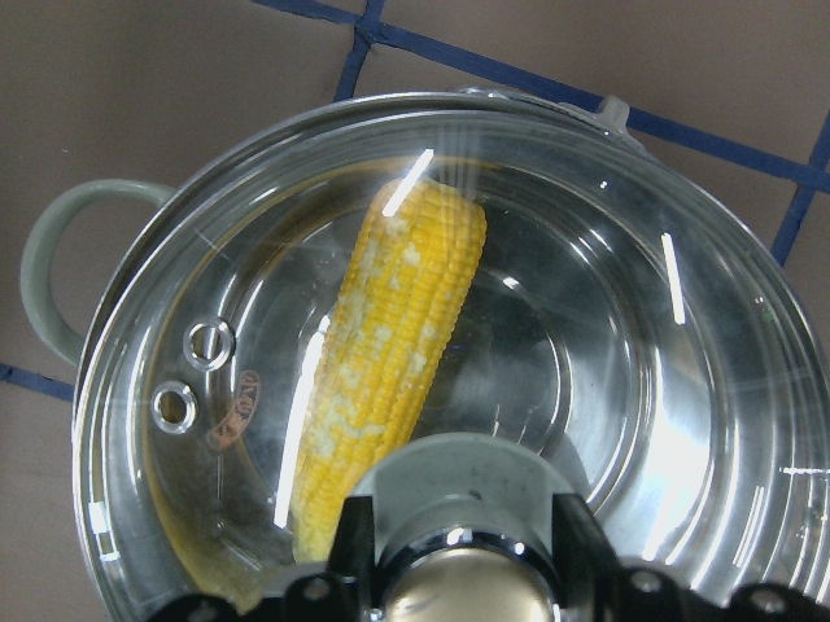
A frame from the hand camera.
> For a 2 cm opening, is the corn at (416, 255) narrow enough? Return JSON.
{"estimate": false}
